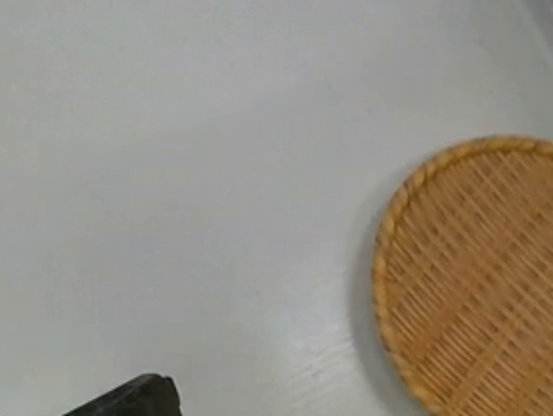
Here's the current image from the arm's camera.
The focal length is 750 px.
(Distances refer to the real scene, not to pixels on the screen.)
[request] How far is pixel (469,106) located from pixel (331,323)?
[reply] 155 mm
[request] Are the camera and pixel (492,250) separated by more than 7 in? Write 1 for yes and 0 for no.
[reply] 1
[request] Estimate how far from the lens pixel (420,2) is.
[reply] 449 mm
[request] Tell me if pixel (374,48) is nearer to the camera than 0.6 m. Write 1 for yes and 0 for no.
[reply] 1
